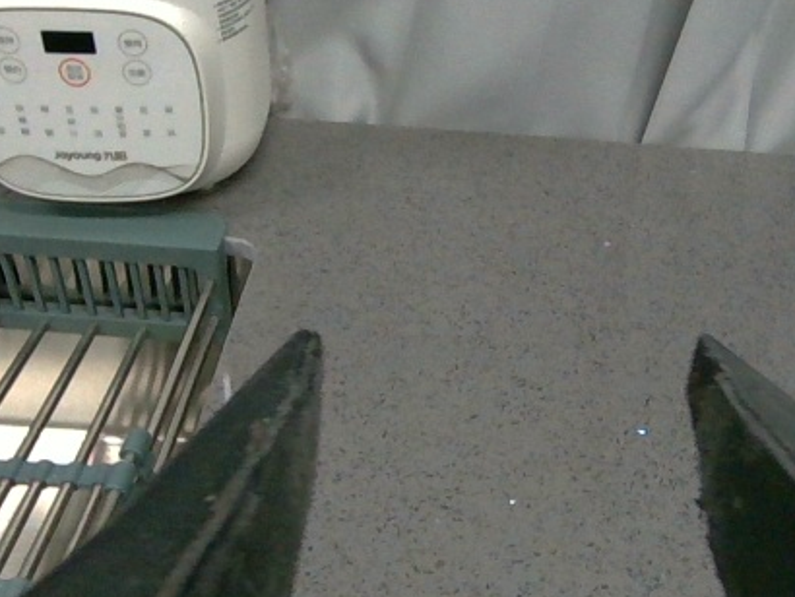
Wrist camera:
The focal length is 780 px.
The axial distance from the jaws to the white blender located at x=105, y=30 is 37 cm.
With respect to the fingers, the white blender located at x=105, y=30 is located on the left.
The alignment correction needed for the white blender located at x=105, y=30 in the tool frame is 20 cm left and 7 cm down.
